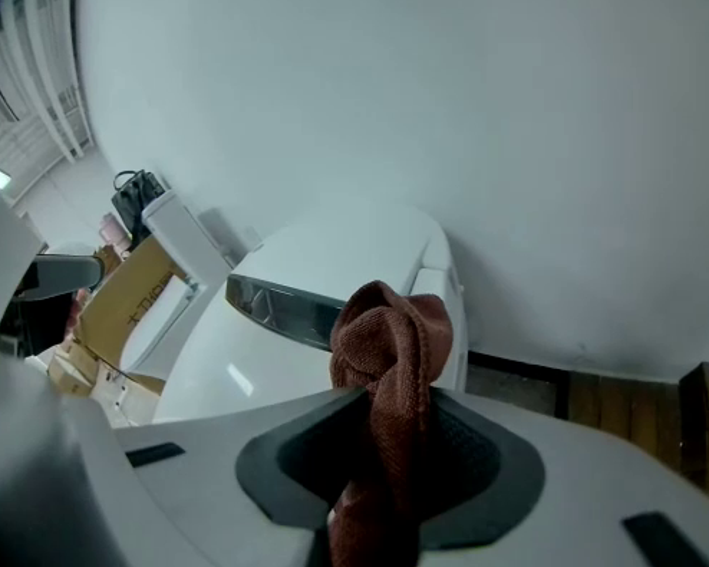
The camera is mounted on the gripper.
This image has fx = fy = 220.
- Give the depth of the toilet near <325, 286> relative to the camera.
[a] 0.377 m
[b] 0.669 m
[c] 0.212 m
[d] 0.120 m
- [c]
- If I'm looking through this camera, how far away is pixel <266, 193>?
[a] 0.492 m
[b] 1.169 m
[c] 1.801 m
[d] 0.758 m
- [a]
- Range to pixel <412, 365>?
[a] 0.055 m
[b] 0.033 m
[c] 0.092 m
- [c]
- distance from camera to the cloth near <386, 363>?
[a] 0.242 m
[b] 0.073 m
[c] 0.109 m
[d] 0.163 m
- [c]
